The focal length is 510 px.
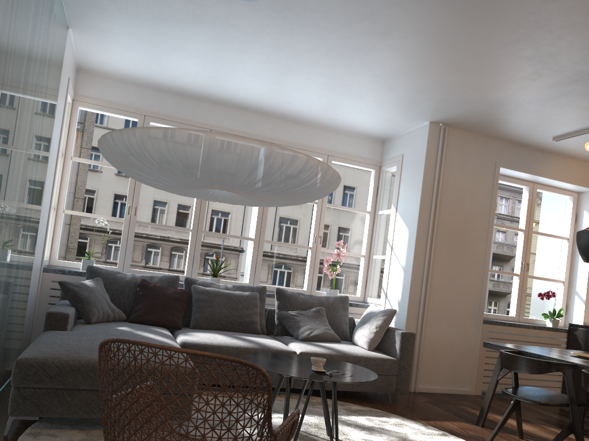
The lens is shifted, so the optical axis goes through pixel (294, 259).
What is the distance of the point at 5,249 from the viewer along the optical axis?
9.73 feet

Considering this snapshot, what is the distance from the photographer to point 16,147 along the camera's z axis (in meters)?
2.89

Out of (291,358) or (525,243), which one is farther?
(525,243)

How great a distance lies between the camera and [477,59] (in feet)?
12.4

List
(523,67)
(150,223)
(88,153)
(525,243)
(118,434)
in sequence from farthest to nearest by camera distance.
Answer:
(88,153)
(525,243)
(150,223)
(523,67)
(118,434)

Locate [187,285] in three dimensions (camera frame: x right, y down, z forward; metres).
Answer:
(-1.01, 0.26, 4.81)

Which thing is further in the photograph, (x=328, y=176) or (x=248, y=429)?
(x=248, y=429)

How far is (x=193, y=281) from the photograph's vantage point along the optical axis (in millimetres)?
4842

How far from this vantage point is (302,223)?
56.0 meters

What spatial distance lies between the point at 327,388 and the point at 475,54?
2847 millimetres

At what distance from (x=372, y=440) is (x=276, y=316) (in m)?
1.94

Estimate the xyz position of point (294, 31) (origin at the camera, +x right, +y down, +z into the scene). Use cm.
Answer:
(0, -166, 371)

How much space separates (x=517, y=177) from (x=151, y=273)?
168 inches

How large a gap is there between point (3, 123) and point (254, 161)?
1.25m

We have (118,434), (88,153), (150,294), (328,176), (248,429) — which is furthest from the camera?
(88,153)

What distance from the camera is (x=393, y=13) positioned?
10.9 ft

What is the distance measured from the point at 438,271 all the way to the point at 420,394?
1270 mm

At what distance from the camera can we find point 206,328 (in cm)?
457

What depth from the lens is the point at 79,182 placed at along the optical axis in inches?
2274

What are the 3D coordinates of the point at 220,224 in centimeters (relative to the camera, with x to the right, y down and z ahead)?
(-862, -393, 5887)

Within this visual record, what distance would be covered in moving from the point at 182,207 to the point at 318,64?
56.6 m

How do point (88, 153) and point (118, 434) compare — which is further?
point (88, 153)

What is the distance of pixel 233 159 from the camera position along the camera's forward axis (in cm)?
251
